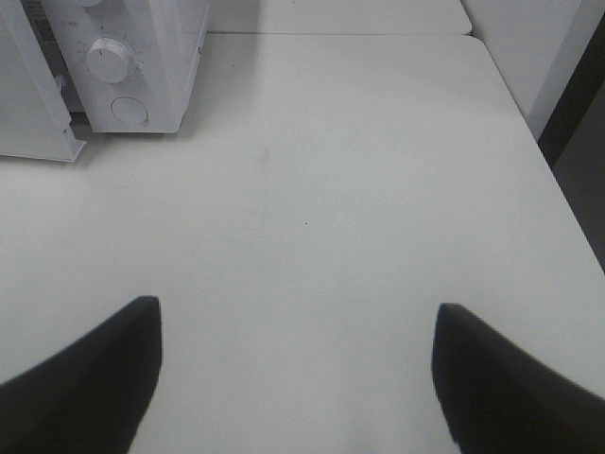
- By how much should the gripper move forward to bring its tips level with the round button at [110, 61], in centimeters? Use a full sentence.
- Ignoring sideways offset, the round button at [110, 61] is ahead of the fingertips along the gripper's pointing direction by 34.7 centimeters.
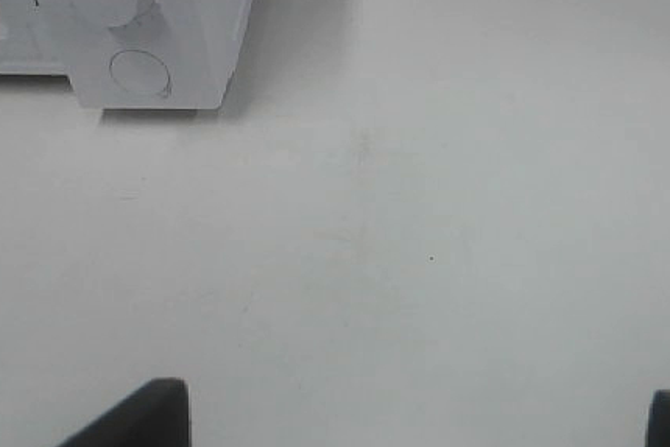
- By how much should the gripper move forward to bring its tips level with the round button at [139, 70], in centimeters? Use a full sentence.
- Ignoring sideways offset, the round button at [139, 70] is ahead of the fingertips along the gripper's pointing direction by 38.9 centimeters.
